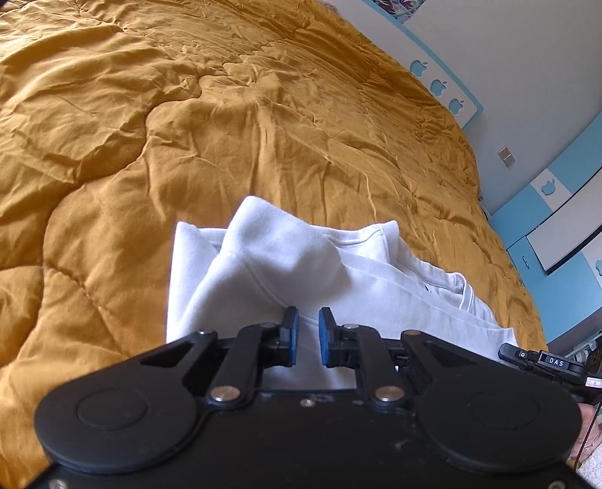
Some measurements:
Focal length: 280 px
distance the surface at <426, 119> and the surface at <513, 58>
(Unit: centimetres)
Approx. 98.1 centimetres

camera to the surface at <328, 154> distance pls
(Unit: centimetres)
Approx. 29.6 centimetres

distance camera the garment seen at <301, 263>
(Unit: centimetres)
Approx. 15.1 centimetres

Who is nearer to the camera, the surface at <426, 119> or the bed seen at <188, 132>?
The bed seen at <188, 132>

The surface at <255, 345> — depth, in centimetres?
Approx. 8.3 centimetres

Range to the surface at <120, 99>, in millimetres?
Approx. 154 millimetres

